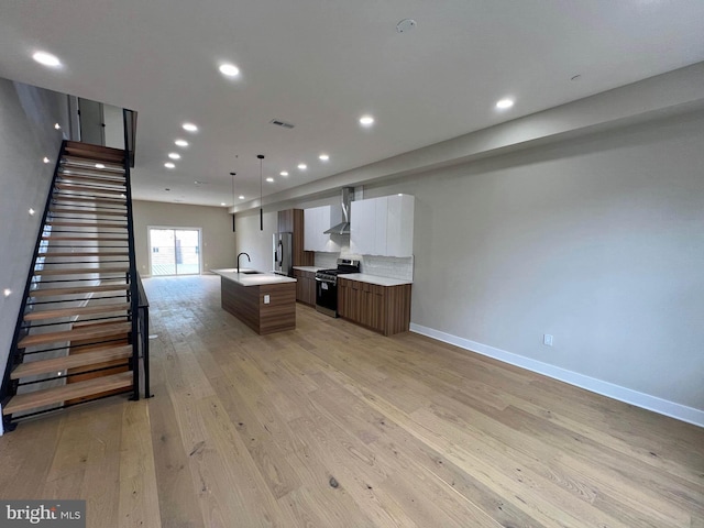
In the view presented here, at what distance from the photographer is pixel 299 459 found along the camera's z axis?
1992mm

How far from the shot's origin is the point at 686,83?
2.23 metres

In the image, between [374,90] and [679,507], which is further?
[374,90]

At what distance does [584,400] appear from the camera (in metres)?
2.83

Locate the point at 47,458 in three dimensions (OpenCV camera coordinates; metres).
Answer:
(-2.16, 1.38, 1.94)

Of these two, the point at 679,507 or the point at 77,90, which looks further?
the point at 77,90

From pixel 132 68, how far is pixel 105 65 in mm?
204

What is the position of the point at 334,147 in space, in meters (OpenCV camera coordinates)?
(-0.27, -1.83, 4.32)

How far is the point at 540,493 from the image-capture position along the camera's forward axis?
1.76 metres

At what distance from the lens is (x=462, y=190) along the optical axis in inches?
163

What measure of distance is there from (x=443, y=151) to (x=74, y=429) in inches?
196

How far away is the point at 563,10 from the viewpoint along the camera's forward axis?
1712 mm

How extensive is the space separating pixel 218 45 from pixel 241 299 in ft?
13.5

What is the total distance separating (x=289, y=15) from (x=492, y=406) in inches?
142

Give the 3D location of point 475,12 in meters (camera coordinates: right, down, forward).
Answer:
(0.78, -1.58, 1.73)

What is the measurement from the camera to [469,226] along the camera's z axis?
408cm

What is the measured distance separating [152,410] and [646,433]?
436 centimetres

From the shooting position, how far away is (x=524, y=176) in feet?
11.5

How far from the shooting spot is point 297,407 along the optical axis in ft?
8.57

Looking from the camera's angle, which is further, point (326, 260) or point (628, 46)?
point (326, 260)

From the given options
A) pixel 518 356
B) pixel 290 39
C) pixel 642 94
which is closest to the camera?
pixel 290 39

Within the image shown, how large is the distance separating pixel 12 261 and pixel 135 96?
197 centimetres

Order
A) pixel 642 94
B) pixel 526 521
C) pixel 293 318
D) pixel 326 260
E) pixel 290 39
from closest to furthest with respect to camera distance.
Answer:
pixel 526 521
pixel 290 39
pixel 642 94
pixel 293 318
pixel 326 260
